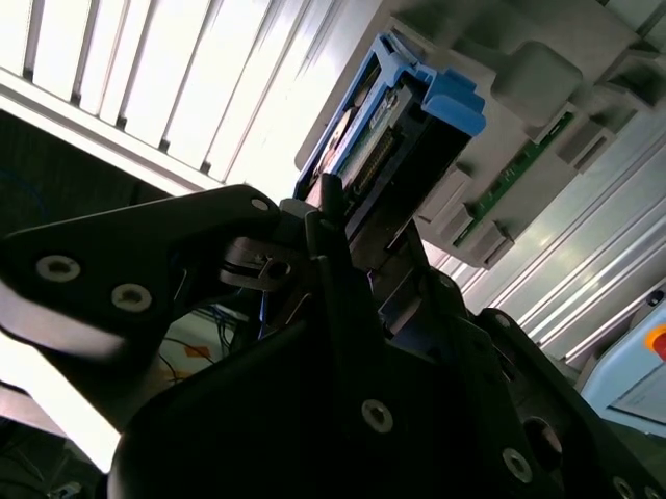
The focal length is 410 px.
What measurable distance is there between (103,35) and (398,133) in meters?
0.305

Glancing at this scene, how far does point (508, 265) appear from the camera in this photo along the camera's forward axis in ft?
1.320

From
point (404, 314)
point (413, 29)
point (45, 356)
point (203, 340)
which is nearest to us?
point (45, 356)

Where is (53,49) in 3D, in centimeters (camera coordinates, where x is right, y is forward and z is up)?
(-22.4, 32.7, 15.9)

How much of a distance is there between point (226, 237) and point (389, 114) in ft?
0.241

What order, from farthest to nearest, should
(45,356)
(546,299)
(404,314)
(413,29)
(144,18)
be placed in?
(546,299) > (144,18) > (413,29) > (404,314) > (45,356)

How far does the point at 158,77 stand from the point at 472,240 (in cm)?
30.6

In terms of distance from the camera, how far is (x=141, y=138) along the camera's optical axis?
36.4 centimetres

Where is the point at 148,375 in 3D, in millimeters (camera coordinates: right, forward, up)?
(-32, 72, -23)

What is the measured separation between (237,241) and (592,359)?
45.3cm

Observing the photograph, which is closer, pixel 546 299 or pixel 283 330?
pixel 283 330

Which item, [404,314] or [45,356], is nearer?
[45,356]

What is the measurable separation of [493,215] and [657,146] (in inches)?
5.40

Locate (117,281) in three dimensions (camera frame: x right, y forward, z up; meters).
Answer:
(-0.038, 0.072, -0.006)

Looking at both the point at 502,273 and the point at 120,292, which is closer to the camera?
the point at 120,292

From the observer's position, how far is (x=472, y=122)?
0.389ft

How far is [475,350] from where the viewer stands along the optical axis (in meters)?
0.091

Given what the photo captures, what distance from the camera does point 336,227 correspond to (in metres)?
0.116

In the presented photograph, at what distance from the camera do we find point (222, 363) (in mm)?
71

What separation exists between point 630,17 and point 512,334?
30.1cm

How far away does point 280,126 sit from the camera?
1.143 ft

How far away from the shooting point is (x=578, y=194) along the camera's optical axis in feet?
1.179

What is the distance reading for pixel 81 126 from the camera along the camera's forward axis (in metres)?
0.362
